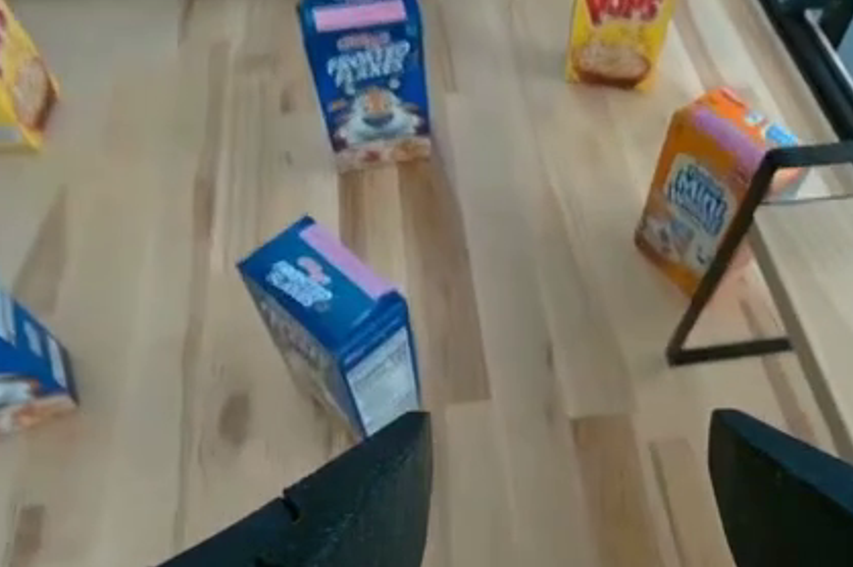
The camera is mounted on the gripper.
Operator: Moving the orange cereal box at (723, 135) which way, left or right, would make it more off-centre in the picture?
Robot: right
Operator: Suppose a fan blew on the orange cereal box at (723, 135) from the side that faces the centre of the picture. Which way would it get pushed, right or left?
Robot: right
